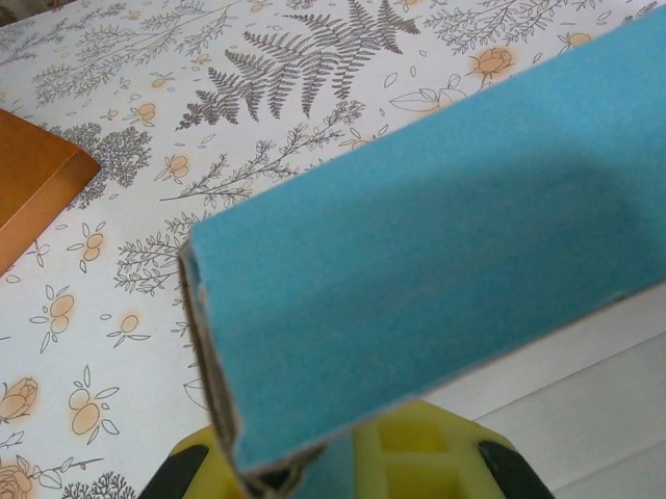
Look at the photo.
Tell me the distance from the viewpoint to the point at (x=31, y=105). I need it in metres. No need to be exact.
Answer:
Approx. 0.29 m
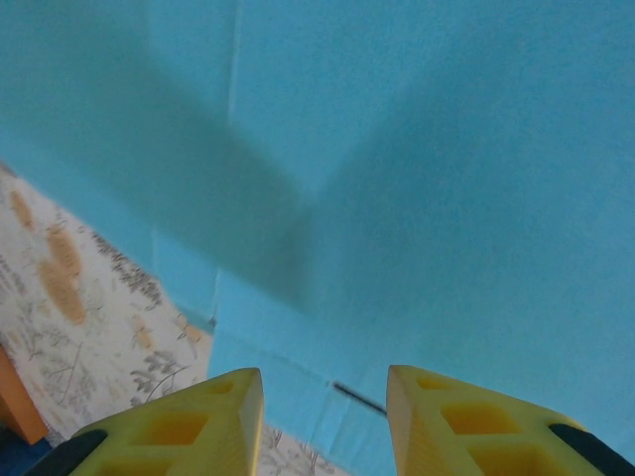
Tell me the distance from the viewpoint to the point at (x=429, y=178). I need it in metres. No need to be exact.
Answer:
Approx. 0.08 m
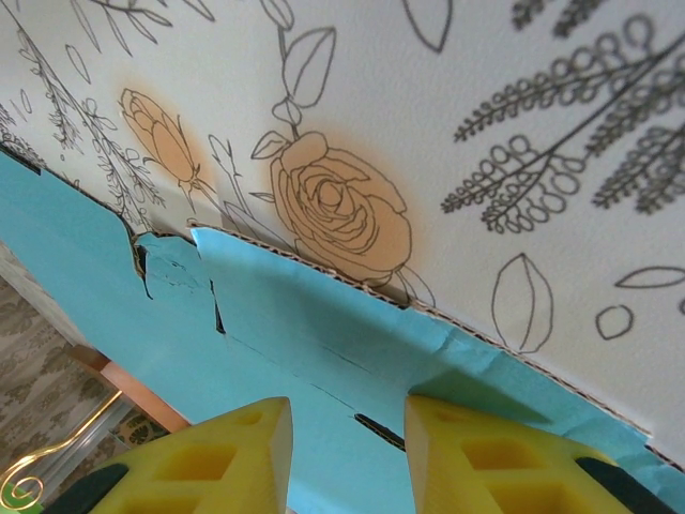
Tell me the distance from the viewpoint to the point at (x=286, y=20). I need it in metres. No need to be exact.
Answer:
Approx. 0.05 m
